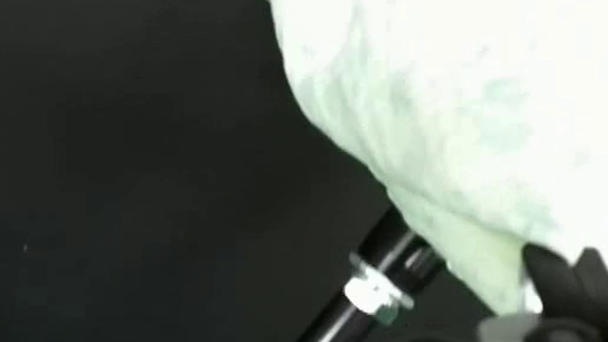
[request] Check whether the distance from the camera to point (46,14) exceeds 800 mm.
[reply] Nope.
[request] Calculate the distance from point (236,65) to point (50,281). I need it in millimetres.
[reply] 171
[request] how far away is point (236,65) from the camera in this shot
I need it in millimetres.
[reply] 454
